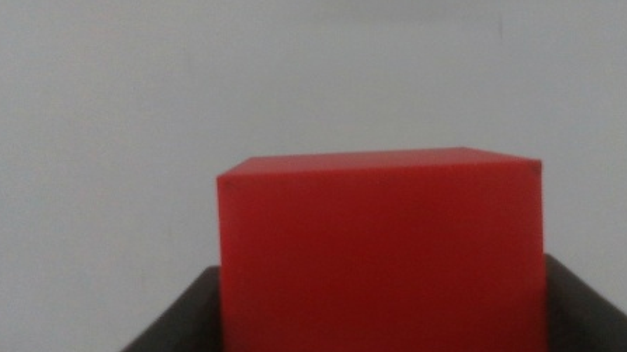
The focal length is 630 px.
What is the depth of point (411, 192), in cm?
10.3
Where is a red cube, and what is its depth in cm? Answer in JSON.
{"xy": [383, 241], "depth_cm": 10.2}
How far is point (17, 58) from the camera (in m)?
0.237
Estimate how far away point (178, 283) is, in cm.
24.0
